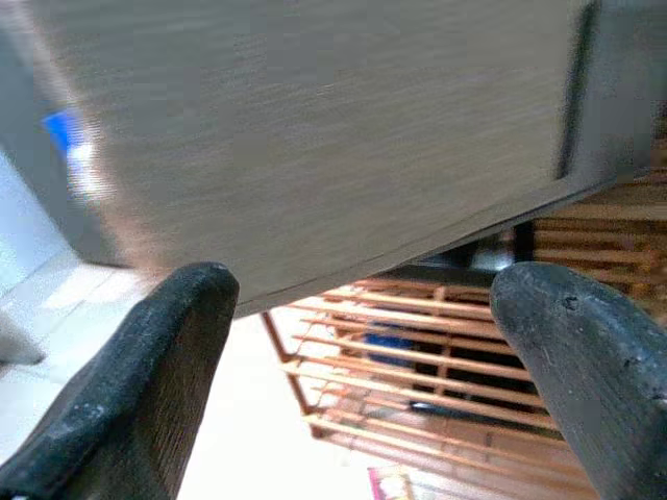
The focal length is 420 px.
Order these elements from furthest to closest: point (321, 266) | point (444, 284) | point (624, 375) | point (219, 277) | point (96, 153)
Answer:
point (444, 284) → point (321, 266) → point (96, 153) → point (219, 277) → point (624, 375)

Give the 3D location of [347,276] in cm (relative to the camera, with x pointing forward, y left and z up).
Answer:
(30.8, -1.0, -2.3)

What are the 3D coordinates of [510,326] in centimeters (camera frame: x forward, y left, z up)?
(9.7, -4.1, -1.9)

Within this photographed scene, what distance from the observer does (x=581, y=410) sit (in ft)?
0.25

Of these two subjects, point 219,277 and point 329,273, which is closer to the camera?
point 219,277

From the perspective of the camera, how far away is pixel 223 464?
88.4 cm

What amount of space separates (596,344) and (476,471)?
0.85 m

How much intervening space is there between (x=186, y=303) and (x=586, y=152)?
1.186 feet

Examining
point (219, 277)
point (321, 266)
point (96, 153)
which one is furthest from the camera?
point (321, 266)

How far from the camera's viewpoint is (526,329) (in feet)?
0.30

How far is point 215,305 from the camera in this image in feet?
0.29

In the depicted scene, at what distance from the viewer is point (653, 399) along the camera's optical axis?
0.190 ft

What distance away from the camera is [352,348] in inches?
30.48

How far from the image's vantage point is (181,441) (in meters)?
0.07

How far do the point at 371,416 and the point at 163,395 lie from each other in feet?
2.92

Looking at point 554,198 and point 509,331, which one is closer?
point 509,331

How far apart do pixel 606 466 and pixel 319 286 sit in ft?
0.79

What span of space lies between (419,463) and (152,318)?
87.3 cm

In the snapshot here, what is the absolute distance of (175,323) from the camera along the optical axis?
70 millimetres

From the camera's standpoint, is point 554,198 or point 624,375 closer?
point 624,375

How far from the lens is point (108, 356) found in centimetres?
6.2

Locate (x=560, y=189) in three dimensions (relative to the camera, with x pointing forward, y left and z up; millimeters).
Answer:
(350, -189, 47)

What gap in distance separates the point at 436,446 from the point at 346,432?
0.592ft
